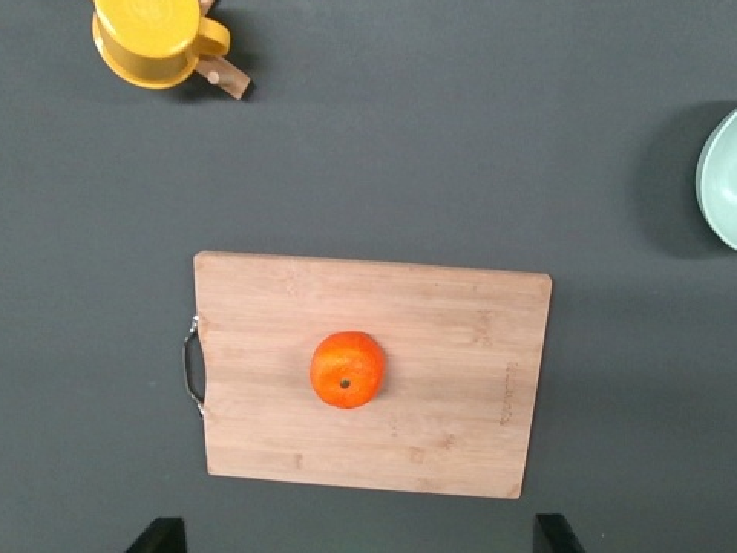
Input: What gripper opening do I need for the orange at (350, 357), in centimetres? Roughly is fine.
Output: About 7 centimetres.
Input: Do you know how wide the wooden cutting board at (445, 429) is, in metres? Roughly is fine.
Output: 0.33 metres, roughly.
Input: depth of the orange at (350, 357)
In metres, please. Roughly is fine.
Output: I'd say 0.52 metres.
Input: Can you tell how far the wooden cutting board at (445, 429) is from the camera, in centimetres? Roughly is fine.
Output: That's 59 centimetres.
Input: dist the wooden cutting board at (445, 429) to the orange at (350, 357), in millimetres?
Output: ~138 millimetres
